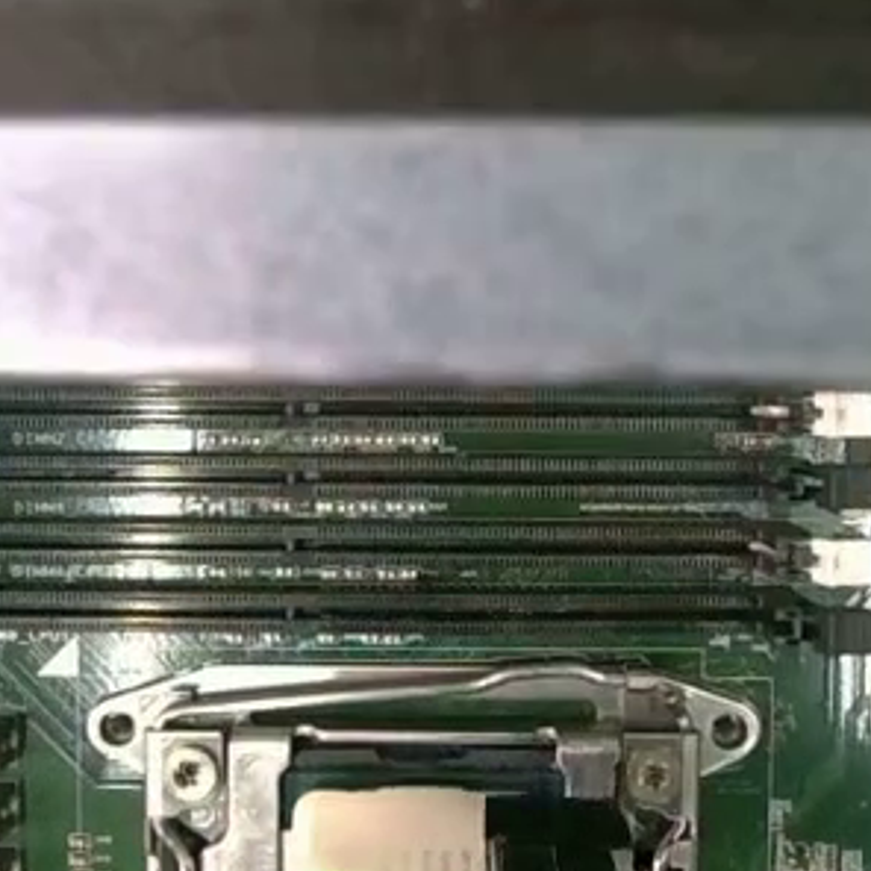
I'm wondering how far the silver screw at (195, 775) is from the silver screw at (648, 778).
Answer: 2.7 in.
